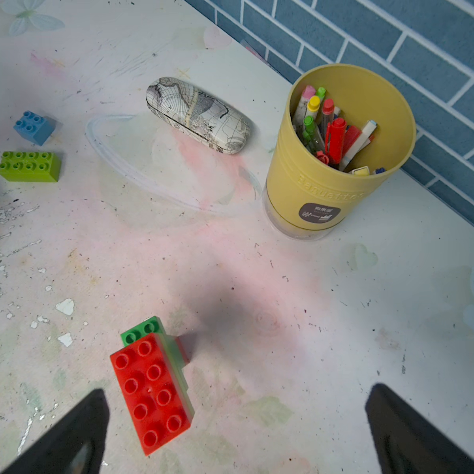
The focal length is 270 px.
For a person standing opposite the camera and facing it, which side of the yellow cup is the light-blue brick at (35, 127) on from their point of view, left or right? right
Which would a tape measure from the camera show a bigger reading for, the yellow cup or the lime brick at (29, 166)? the lime brick
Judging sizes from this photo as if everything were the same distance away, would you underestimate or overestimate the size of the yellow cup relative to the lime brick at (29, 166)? overestimate
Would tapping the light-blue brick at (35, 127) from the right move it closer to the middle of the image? no
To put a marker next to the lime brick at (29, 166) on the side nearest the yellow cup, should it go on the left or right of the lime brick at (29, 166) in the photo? right
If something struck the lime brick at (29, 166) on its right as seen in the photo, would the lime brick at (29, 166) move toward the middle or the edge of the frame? the edge
